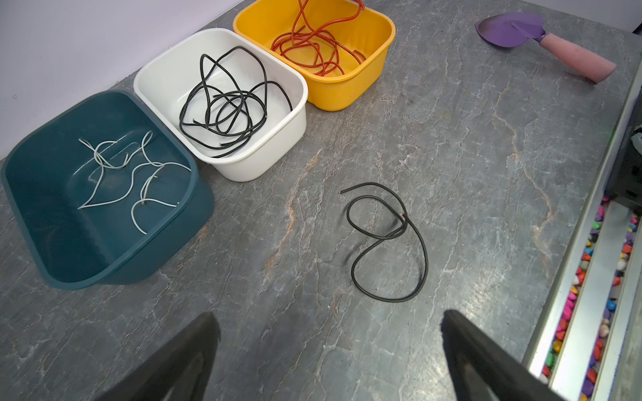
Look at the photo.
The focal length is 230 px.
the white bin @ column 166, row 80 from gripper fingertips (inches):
17
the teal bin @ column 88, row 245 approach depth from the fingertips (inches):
6
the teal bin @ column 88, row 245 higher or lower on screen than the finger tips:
higher
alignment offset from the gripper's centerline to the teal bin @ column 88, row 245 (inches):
left 11, down 3
